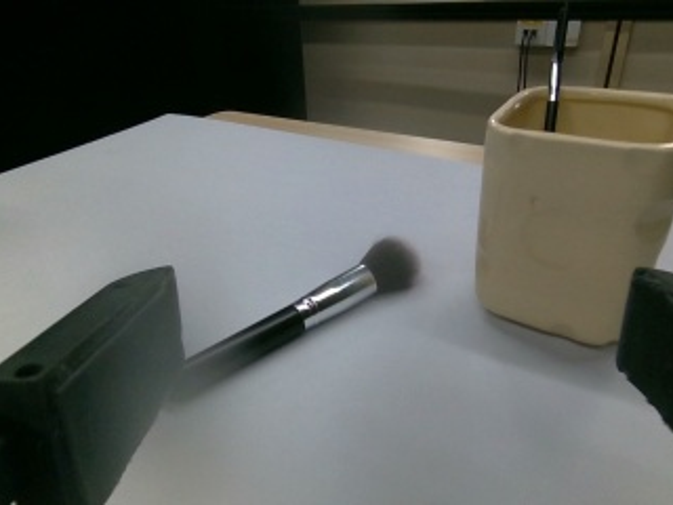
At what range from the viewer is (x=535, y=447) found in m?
0.184

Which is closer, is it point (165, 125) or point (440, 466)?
point (440, 466)

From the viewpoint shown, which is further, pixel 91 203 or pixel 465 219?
pixel 91 203

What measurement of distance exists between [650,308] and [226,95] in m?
1.494

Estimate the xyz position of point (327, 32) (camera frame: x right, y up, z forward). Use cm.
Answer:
(-3.3, 80.5, 167.0)

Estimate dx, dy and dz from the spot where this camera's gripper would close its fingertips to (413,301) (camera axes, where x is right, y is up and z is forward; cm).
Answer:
(3.2, -2.3, 15.9)

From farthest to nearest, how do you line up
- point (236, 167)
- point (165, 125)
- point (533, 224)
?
1. point (165, 125)
2. point (236, 167)
3. point (533, 224)

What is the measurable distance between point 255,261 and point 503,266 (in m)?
0.172

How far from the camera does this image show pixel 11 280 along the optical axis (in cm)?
34.0

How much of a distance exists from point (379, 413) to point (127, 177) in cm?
40.1

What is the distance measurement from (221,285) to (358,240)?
10.1cm

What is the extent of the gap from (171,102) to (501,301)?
1.264 metres

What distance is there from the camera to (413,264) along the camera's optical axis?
10.96 inches

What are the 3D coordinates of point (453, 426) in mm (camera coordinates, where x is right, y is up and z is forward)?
(51, -76, 198)

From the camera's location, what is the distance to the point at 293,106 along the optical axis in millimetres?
1485

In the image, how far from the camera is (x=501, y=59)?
137.9 centimetres

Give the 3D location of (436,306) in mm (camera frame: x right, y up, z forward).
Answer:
(59, -31, 266)

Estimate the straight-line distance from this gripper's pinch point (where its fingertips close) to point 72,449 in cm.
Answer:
7.4

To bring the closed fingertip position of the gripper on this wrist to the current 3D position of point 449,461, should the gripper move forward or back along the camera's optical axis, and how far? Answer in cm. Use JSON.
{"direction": "forward", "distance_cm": 7.2}

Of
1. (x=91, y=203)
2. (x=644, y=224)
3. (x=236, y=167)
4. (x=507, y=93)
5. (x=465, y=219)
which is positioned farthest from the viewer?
(x=507, y=93)

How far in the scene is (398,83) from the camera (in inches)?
63.53

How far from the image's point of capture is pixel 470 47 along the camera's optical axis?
1416 millimetres

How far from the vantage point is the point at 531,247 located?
21.1 centimetres

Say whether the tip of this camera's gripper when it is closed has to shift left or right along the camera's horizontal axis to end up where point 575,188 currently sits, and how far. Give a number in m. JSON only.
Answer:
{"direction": "right", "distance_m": 0.086}

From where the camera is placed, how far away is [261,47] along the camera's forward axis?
4.529 feet

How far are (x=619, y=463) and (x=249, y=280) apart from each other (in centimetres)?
22.5

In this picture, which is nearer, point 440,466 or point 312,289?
point 440,466
